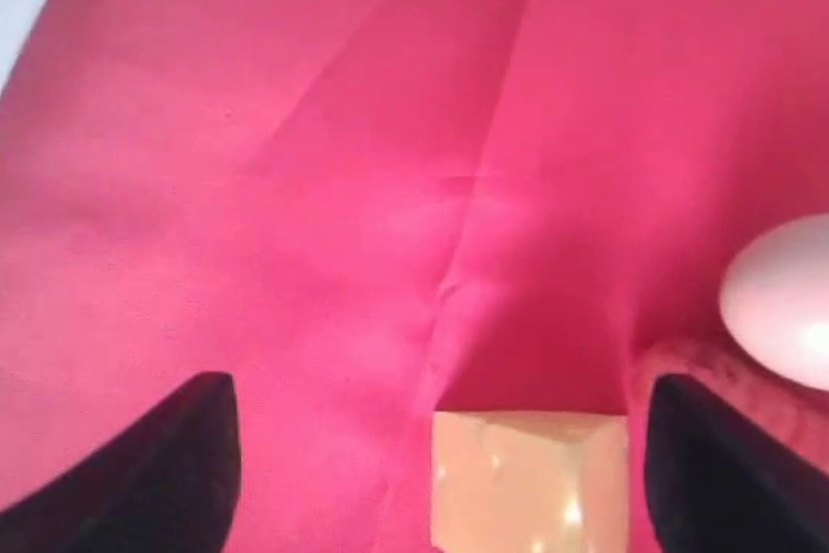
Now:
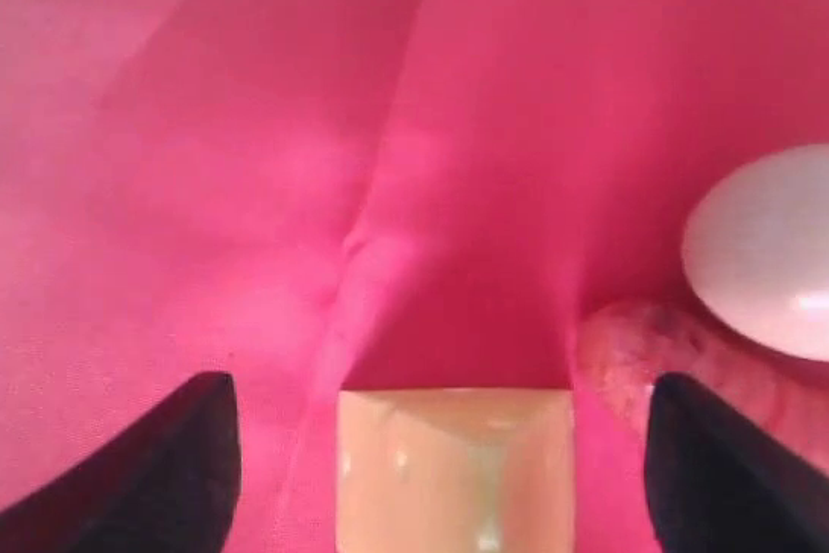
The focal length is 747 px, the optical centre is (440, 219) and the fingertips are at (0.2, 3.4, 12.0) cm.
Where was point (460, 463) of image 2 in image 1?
[549, 458]
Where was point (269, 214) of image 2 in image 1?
[378, 263]
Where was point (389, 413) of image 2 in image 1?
[483, 426]
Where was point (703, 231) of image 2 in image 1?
[737, 281]
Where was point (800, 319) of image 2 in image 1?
[817, 355]
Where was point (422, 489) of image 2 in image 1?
[515, 482]
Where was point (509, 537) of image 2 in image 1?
[586, 518]
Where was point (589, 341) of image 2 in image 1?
[642, 373]
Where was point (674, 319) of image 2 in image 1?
[713, 355]
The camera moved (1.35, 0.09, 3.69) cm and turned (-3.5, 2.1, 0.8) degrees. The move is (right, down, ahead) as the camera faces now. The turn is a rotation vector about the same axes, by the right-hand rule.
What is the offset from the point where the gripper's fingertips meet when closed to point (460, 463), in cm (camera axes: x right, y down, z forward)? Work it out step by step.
In image 1: (549, 458)
Lens distortion: small
Corrected for the turn = (549, 458) rotated by (3.5, -2.1, -0.8) degrees = (522, 406)
Parallax in x = 522 - 460 = 62 px
Pixels from centre = 522 - 440 = 82 px
Depth = (focal length * move right - pixels from centre * move ahead) / parallax = (747 * 1.35 - 82 * 3.69) / 62 = (1008.45 - 302.58) / 62 = 705.87 / 62 = 11.4 cm
Right of the camera = (x - centre x) * depth / focal length = (460 - 440) * 11.4 / 747 = 0.3 cm
Down from the camera = (y - centre y) * depth / focal length = (463 - 219) * 11.4 / 747 = 3.7 cm
Offset = (right, down, depth) - fingertips = (0.3, 3.7, 11.4) - (0.2, 3.4, 12.0) = (0.1, 0.3, -0.6) cm
Is that point where the fingertips would close? yes
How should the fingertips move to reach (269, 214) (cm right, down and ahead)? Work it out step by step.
In image 1: (378, 263)
Lens distortion: small
Corrected for the turn = (378, 263) rotated by (3.5, -2.1, -0.8) degrees = (351, 218)
Parallax in x = 351 - 269 = 82 px
Pixels from centre = 351 - 440 = -89 px
Depth = (focal length * move right - pixels from centre * move ahead) / parallax = (747 * 1.35 - (-89) * 3.69) / 82 = (1008.45 - (-328.41)) / 82 = 1336.86 / 82 = 16.3 cm
Right of the camera = (x - centre x) * depth / focal length = (269 - 440) * 16.3 / 747 = -3.7 cm
Down from the camera = (y - centre y) * depth / focal length = (214 - 219) * 16.3 / 747 = -0.1 cm
Offset = (right, down, depth) - fingertips = (-3.7, -0.1, 16.3) - (0.2, 3.4, 12.0) = (-3.9, -3.5, 4.3) cm
Is that point where the fingertips would close? no
